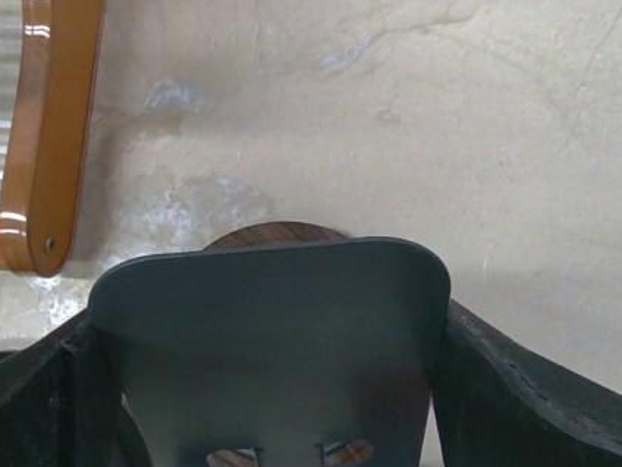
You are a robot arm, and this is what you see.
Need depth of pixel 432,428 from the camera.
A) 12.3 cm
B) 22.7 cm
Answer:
B
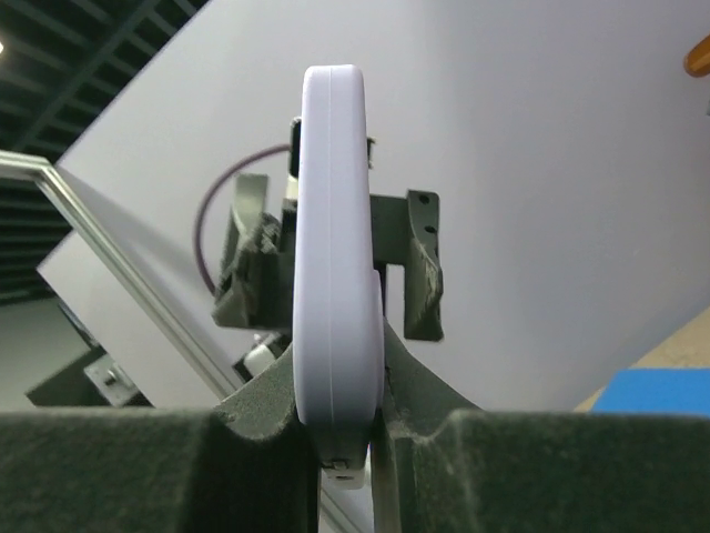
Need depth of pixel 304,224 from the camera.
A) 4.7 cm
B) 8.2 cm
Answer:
B
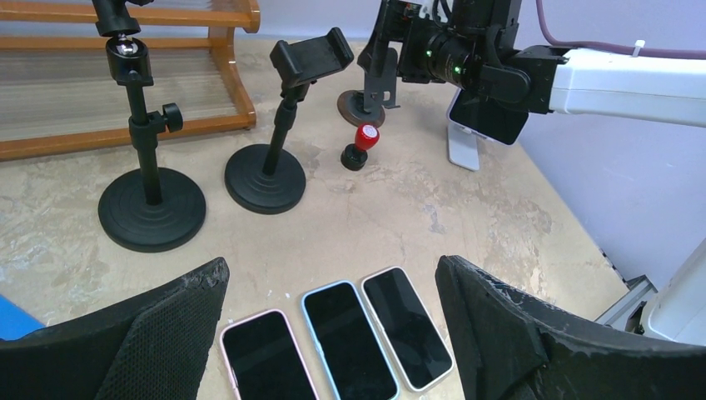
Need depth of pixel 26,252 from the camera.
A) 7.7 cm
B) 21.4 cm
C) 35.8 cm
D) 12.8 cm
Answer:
C
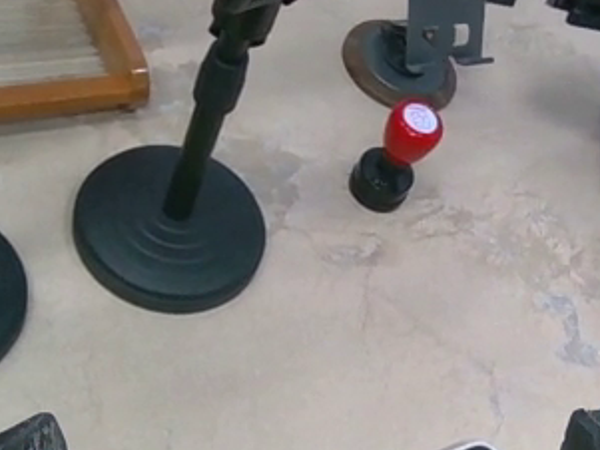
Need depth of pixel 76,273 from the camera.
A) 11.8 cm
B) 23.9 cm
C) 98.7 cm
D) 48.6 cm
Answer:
D
